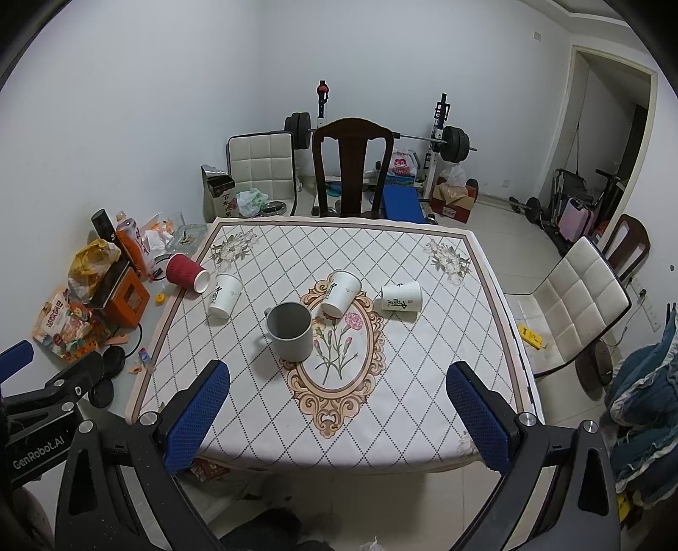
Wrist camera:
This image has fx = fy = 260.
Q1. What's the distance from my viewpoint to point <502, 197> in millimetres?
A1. approx. 2486 millimetres

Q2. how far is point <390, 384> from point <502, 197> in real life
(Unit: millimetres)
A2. approx. 2991 millimetres

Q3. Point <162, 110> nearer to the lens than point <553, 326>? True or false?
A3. true

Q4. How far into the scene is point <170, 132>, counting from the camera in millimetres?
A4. approx. 782 millimetres

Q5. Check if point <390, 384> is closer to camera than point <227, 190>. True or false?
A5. true

